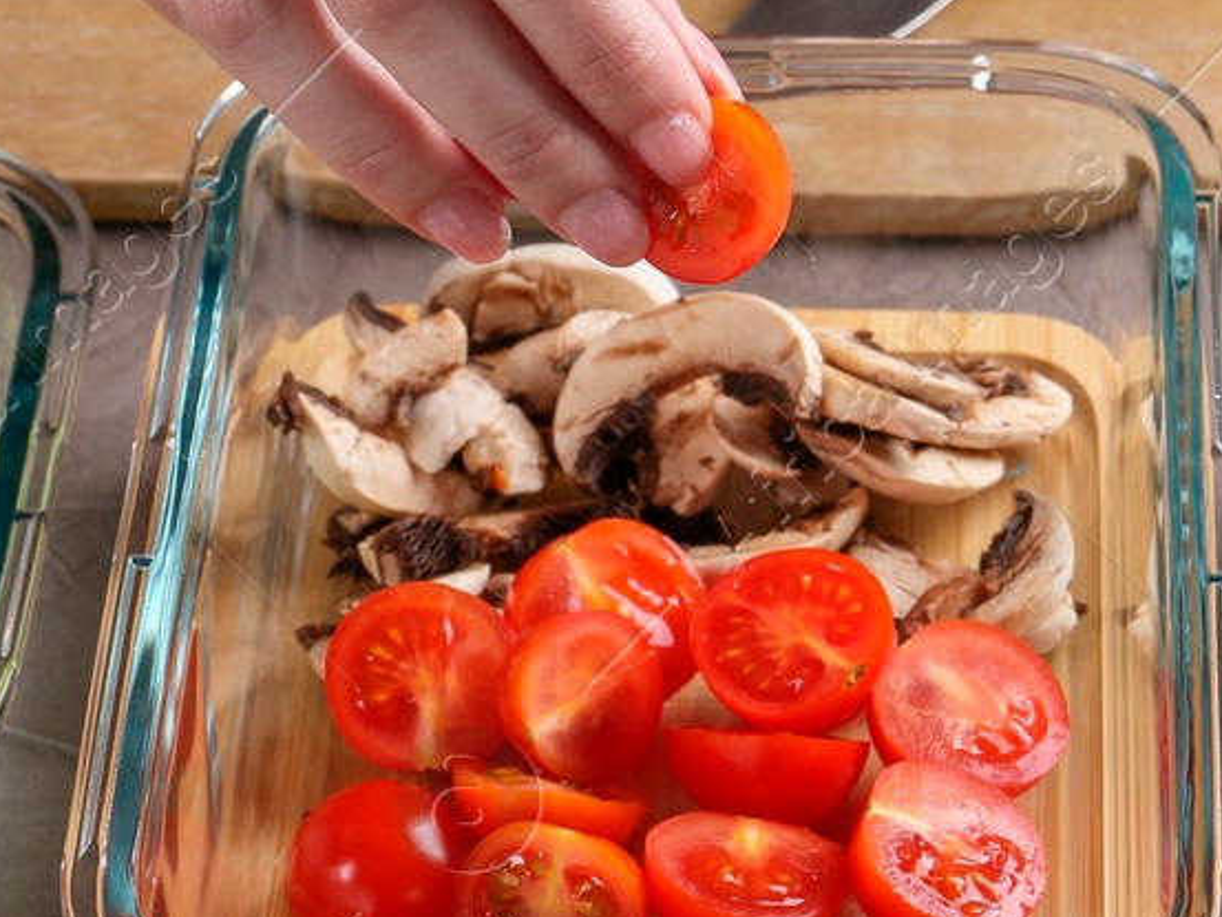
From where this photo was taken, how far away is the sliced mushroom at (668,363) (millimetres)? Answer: 609 millimetres
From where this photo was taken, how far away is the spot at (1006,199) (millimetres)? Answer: 653 millimetres
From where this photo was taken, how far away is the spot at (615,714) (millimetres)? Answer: 570 millimetres
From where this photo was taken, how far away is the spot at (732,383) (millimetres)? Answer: 609 millimetres
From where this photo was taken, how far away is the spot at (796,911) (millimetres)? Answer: 554 millimetres
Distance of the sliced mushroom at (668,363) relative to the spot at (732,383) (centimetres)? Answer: 1 centimetre
